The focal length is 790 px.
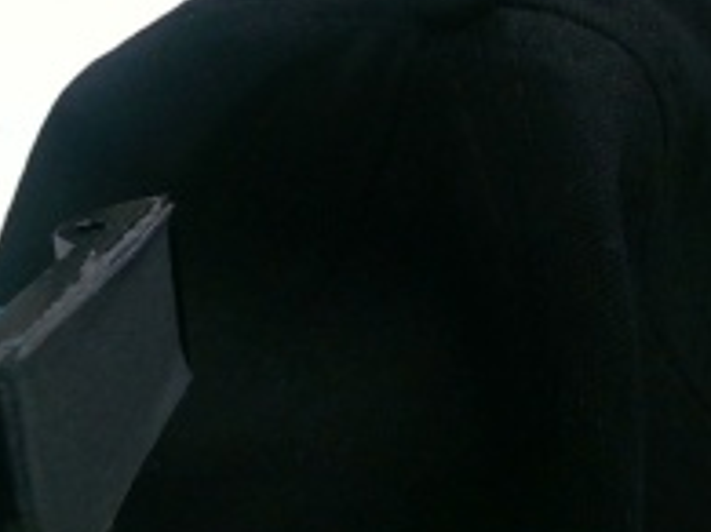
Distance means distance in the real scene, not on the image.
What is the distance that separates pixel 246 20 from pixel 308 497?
0.074 meters

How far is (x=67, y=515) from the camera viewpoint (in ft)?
0.248

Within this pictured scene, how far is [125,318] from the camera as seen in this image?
0.288ft

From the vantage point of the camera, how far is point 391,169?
0.369ft

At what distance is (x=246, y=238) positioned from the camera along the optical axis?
123 mm

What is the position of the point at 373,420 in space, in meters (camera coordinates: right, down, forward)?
(0.003, 0.023, 0.120)

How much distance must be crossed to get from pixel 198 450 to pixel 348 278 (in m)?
0.032

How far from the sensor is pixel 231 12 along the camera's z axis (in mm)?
125

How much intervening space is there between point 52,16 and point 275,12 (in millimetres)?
212

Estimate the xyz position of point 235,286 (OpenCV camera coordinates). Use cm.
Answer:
(-1.7, 0.3, 11.6)

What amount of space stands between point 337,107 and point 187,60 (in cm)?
3.0

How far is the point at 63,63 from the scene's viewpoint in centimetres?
27.7

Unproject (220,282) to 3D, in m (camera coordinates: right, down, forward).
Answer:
(-0.019, 0.002, 0.115)

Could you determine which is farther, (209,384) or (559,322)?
(209,384)

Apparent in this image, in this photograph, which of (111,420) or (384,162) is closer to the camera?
(111,420)

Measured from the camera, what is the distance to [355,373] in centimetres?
12.1

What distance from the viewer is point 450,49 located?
0.335ft

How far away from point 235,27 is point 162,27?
0.76 inches

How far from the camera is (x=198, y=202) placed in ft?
0.388

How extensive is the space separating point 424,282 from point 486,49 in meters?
0.034

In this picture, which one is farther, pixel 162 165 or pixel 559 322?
pixel 162 165
